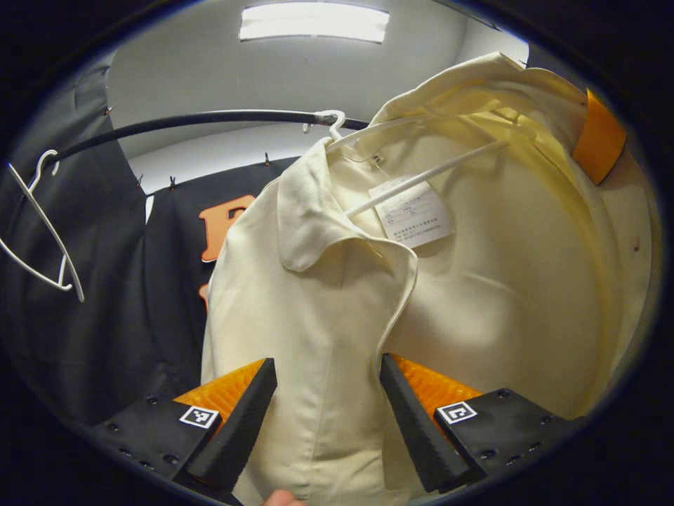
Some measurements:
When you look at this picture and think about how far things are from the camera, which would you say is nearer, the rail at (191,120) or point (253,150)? the rail at (191,120)
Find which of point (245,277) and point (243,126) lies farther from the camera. point (243,126)
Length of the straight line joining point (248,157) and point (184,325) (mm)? 1240 millimeters
